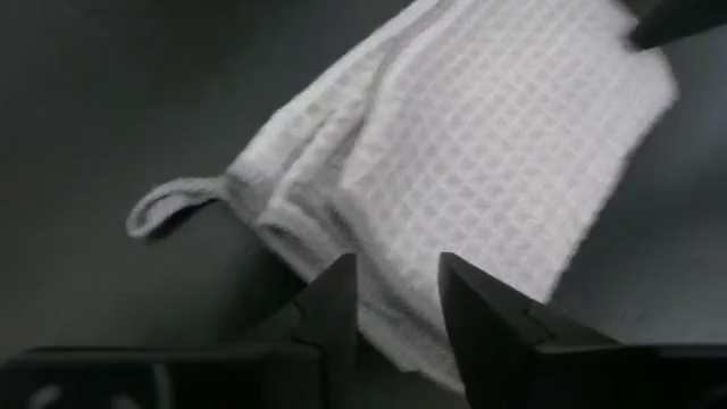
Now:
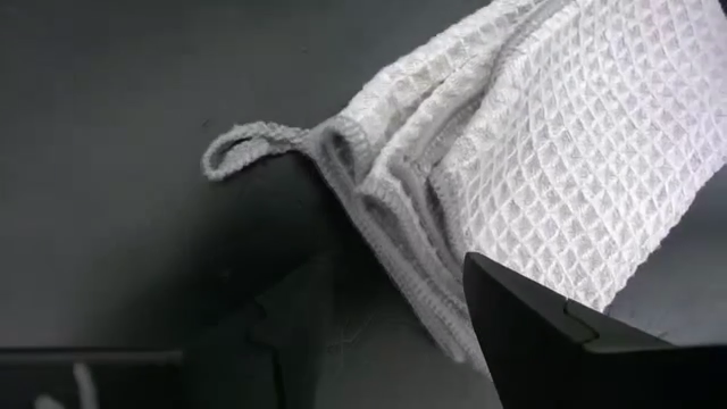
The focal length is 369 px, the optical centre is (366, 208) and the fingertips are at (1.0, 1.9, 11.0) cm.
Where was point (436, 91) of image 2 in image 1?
[330, 120]
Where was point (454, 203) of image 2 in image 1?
[358, 217]
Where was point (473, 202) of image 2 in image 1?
[380, 213]
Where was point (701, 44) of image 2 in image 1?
[588, 25]
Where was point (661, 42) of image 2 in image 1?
[548, 31]
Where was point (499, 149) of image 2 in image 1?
[396, 158]
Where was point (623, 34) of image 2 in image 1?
[506, 32]
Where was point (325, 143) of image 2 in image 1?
[231, 186]
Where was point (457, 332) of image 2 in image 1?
[391, 341]
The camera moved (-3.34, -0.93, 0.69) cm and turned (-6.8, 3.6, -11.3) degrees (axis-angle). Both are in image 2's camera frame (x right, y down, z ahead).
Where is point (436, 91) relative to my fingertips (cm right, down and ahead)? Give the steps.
Match in image 1: (330, 120)
Lens distortion: small
Corrected for the turn = (330, 120) rotated by (6.8, -3.6, 11.3) degrees = (328, 64)
Shift in x = 328 - 436 = -108 px
Pixels from centre = 328 - 366 = -38 px
Depth = (focal length * move right - pixels from centre * move ahead) / shift = (369 * (-3.34) - (-38) * 0.69) / (-108) = (-1232.46 - (-26.22)) / (-108) = -1206.24 / (-108) = 11.2 cm
Right of the camera = (x - centre x) * depth / focal length = (436 - 366) * 11.2 / 369 = 2.1 cm
Down from the camera = (y - centre y) * depth / focal length = (91 - 208) * 11.2 / 369 = -3.6 cm
Offset = (right, down, depth) - fingertips = (2.1, -3.6, 11.2) - (1.0, 1.9, 11.0) = (1.1, -5.5, 0.2) cm
Between the fingers? no
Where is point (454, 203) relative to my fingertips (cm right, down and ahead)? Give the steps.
Match in image 1: (358, 217)
Lens distortion: small
Corrected for the turn = (358, 217) rotated by (6.8, -3.6, 11.3) degrees = (337, 169)
Shift in x = 337 - 454 = -117 px
Pixels from centre = 337 - 366 = -29 px
Depth = (focal length * move right - pixels from centre * move ahead) / shift = (369 * (-3.34) - (-29) * 0.69) / (-117) = (-1232.46 - (-20.01)) / (-117) = -1212.45 / (-117) = 10.4 cm
Right of the camera = (x - centre x) * depth / focal length = (454 - 366) * 10.4 / 369 = 2.5 cm
Down from the camera = (y - centre y) * depth / focal length = (203 - 208) * 10.4 / 369 = -0.1 cm
Offset = (right, down, depth) - fingertips = (2.5, -0.1, 10.4) - (1.0, 1.9, 11.0) = (1.5, -2.0, -0.6) cm
Between the fingers? no
